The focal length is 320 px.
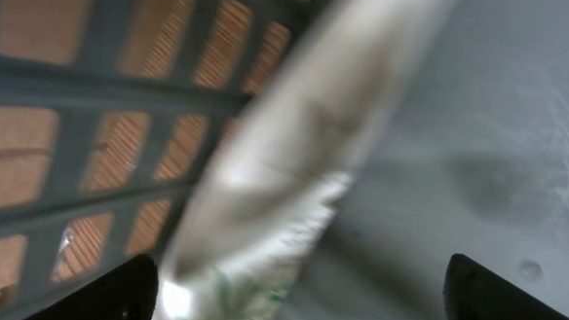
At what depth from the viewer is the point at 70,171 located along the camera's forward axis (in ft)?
0.27

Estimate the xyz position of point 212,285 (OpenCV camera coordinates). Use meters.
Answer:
(-0.026, 0.046, 0.116)

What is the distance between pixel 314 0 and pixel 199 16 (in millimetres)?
49

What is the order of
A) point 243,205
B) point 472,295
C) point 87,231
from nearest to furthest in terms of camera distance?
point 472,295, point 87,231, point 243,205

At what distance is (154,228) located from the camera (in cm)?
12.3

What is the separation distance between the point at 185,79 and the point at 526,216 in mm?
126

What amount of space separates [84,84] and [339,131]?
0.08m

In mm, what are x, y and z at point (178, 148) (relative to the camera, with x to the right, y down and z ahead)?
(-35, -4, 107)

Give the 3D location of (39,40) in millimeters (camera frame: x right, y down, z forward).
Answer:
(-45, -22, 60)

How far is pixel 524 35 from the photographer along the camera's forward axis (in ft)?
0.34

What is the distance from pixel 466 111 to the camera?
0.11 meters

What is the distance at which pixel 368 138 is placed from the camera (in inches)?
5.05

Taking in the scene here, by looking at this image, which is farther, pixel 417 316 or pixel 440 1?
pixel 417 316

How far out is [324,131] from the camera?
0.12 m

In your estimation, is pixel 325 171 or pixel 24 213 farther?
pixel 325 171

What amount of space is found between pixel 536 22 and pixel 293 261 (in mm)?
122

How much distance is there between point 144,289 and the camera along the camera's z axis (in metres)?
0.09

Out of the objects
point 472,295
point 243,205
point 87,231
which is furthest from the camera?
point 243,205

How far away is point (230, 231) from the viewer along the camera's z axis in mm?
117

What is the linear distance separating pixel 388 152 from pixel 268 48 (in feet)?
0.20

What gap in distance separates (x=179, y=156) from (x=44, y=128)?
44 millimetres

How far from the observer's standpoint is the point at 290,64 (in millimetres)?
124

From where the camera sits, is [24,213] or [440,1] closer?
[24,213]
